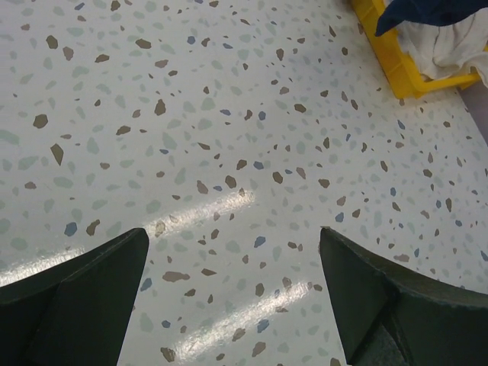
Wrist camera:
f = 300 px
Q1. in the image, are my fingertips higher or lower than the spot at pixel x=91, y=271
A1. higher

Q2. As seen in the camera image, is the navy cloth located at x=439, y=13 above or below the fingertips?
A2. above

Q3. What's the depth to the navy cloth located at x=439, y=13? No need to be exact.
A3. about 14 inches

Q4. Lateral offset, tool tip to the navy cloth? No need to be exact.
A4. right by 10 inches

